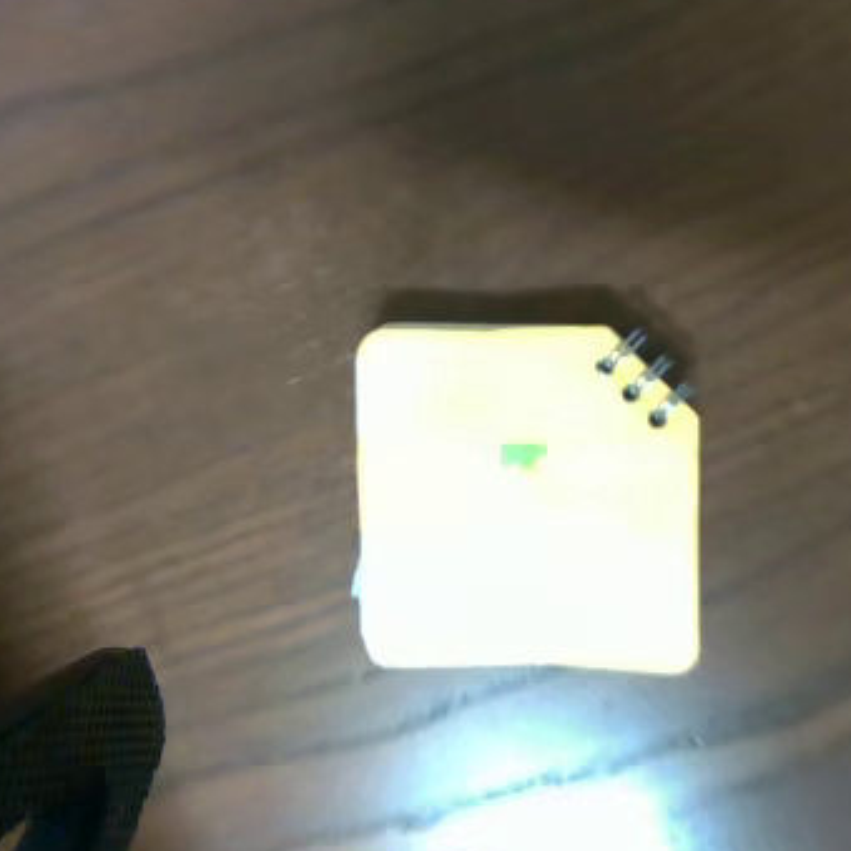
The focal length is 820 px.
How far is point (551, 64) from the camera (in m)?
0.20
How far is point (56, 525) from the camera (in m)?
0.21
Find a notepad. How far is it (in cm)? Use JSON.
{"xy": [528, 430], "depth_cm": 18.7}
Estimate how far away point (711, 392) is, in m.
0.20
